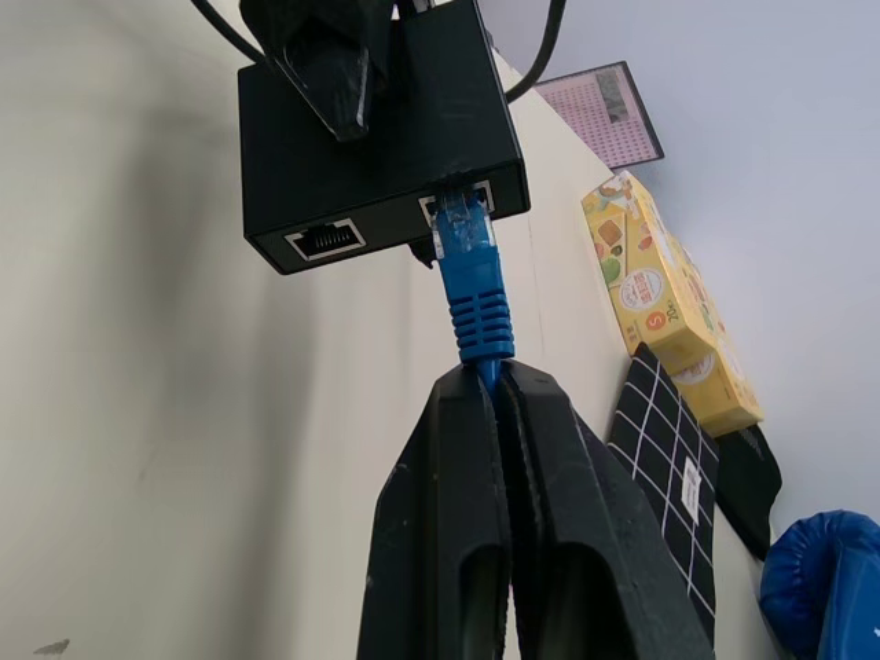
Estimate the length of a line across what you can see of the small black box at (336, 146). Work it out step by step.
True span ≈ 6.5 cm
Edges: (242, 172), (505, 102)
Span in pixels = √((505 − 242)² + (172 − 102)²) = 272 px
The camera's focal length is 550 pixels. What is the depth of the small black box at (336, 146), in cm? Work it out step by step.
Distance from the camera = focal length × true span ÷ span in pixels = 550 × 6.5 ÷ 272 = 13.1 cm
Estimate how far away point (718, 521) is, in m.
0.48
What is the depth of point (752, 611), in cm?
44.9
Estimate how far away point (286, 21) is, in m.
0.10
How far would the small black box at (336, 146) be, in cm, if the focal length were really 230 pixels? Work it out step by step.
Distance from the camera = focal length × true span ÷ span in pixels = 230 × 6.5 ÷ 272 = 5.5 cm
